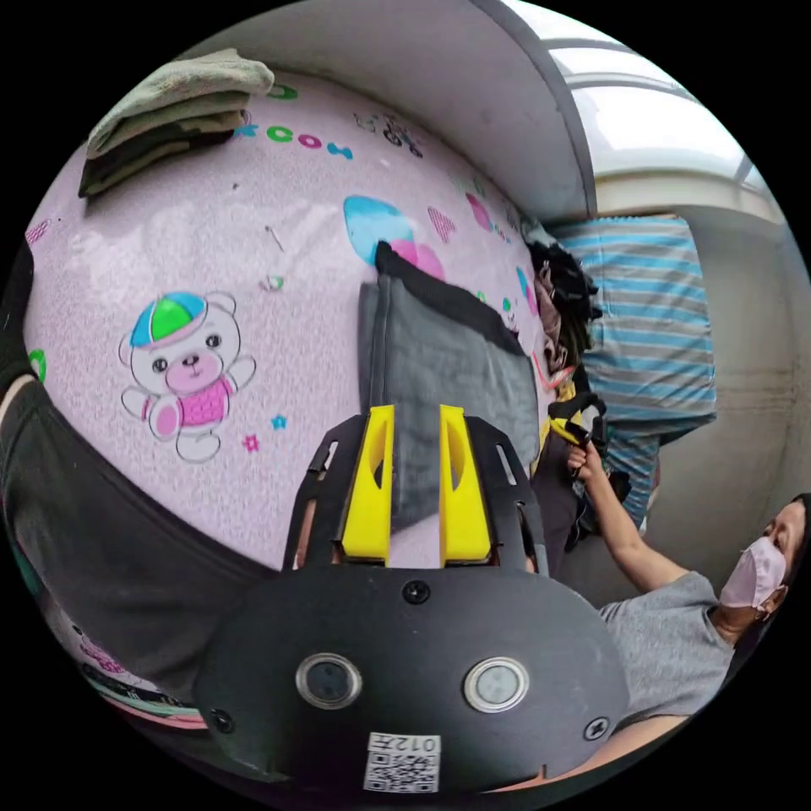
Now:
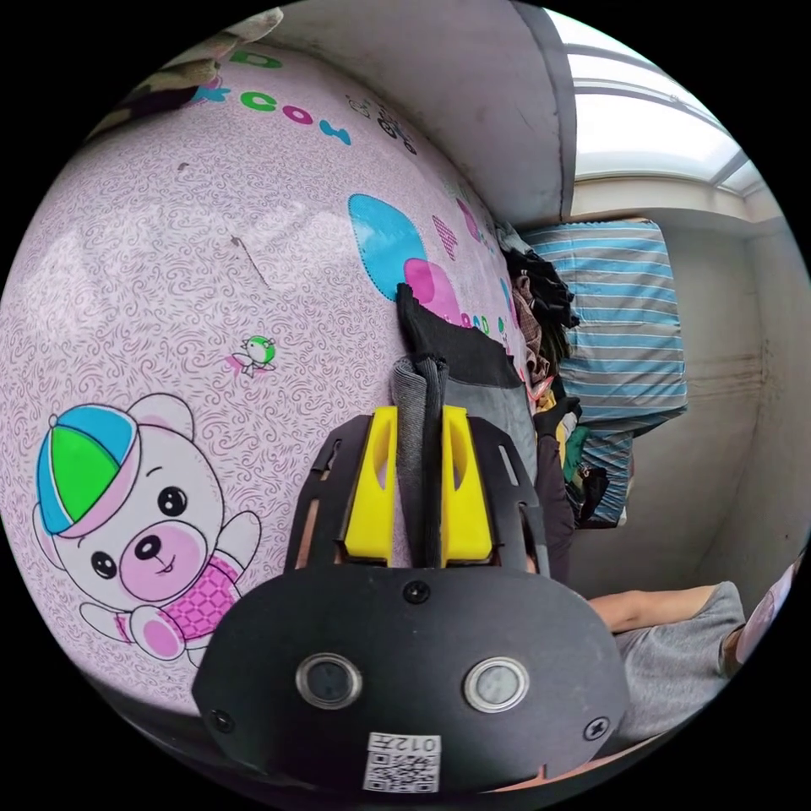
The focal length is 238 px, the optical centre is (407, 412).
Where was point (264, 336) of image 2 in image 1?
[282, 281]
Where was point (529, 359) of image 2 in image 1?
[546, 347]
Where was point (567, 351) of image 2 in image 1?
[588, 343]
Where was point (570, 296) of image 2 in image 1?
[593, 289]
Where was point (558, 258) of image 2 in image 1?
[586, 253]
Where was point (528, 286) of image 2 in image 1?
[549, 277]
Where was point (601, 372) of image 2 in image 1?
[628, 369]
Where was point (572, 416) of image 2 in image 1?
[593, 410]
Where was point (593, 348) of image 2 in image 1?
[619, 344]
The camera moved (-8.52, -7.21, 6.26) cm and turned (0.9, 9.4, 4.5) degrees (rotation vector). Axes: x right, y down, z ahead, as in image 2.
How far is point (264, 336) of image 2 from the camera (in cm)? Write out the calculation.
Same point in image 1: (282, 281)
Lens distortion: too large to triangulate
Depth by eye: about 10.3 cm
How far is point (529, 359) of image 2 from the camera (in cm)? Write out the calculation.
Same point in image 1: (546, 347)
Lens distortion: too large to triangulate
Depth by eye: about 82.0 cm
